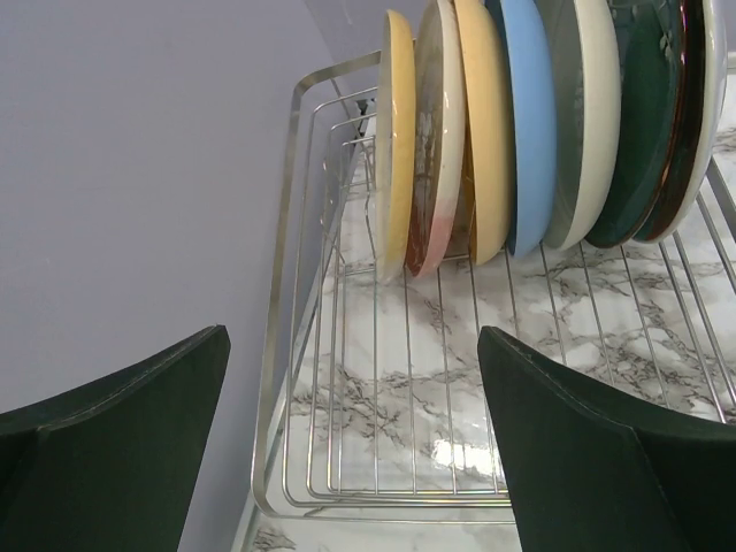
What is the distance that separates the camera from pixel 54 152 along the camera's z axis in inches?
10.30

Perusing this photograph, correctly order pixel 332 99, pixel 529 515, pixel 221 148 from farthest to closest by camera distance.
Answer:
pixel 332 99, pixel 221 148, pixel 529 515

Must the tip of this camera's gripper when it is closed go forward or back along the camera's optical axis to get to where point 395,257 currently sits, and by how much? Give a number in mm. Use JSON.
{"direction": "forward", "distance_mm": 164}

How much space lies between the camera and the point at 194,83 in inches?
13.90

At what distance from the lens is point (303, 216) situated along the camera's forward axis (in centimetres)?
46.9

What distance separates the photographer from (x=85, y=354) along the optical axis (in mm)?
286

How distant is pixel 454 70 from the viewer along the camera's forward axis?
0.258 meters

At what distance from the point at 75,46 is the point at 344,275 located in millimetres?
285

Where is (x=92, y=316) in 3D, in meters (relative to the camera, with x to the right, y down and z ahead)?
(-0.181, 0.023, 0.289)

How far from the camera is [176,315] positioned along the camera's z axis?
0.351 meters

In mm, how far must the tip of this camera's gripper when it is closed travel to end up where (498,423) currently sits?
52

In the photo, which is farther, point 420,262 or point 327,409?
point 327,409

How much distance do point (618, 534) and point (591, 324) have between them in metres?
0.326

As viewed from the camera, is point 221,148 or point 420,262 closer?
point 420,262

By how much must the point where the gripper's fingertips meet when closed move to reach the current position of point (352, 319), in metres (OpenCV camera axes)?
(-0.012, 0.018, 0.294)

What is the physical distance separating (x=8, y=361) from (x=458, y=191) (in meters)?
0.276

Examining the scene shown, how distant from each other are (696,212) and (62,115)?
18.54 inches

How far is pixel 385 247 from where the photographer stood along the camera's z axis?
0.317 m

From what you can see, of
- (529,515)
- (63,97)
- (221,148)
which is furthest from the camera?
(221,148)

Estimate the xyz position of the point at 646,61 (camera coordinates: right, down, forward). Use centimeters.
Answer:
(15.8, -12.6, 25.5)

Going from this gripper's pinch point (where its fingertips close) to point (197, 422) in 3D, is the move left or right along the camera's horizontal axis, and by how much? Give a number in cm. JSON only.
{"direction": "left", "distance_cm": 4.2}

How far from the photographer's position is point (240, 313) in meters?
0.415

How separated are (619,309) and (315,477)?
0.952 feet

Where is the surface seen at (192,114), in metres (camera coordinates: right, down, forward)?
(-0.141, -0.132, 0.352)

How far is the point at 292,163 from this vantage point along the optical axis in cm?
42.4

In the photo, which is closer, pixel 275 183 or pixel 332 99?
pixel 275 183

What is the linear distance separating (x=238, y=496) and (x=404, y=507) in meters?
0.169
